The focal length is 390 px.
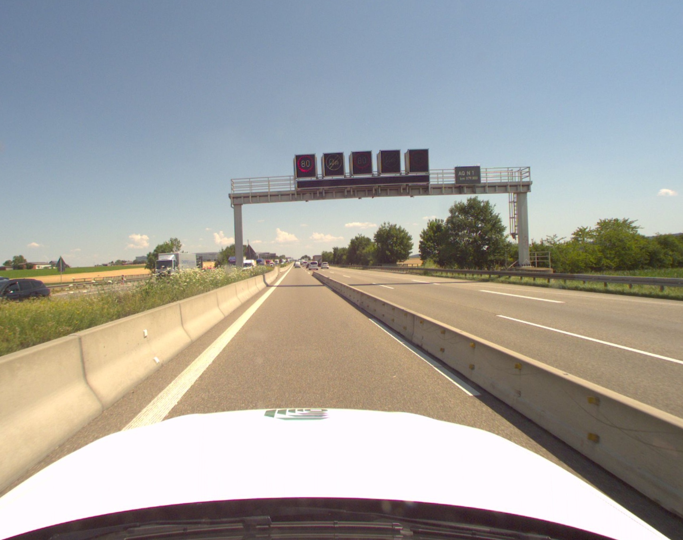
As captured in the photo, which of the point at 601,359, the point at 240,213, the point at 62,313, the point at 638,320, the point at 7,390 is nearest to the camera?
the point at 7,390

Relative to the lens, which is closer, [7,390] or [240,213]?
[7,390]

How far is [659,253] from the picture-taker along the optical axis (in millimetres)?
66629

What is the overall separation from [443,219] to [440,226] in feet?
4.68

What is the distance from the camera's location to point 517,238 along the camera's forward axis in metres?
29.4

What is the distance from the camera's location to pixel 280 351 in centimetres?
669

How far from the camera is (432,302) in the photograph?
49.8ft

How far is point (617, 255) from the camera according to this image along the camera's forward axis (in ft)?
222

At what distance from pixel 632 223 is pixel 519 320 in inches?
2790

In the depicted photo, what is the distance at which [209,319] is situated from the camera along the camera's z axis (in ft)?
30.1

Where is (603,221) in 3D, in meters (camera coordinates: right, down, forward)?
(42.07, -7.84, 69.53)

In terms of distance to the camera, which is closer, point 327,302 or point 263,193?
point 327,302

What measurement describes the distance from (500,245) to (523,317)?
178ft

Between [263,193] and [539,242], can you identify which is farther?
[539,242]

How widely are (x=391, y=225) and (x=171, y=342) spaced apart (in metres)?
70.9

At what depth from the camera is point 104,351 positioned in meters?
4.20

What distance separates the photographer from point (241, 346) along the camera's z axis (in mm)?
7016

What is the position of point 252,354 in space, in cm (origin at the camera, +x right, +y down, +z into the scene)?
(-155, 142, 649)

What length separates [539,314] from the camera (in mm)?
11631

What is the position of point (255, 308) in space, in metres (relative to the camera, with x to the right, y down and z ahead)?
(-3.05, 1.30, 13.29)

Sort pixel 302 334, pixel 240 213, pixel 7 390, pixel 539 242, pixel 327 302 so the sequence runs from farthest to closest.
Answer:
pixel 539 242 > pixel 240 213 > pixel 327 302 > pixel 302 334 > pixel 7 390

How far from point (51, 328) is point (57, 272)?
38510 millimetres

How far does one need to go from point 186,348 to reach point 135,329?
1781 mm
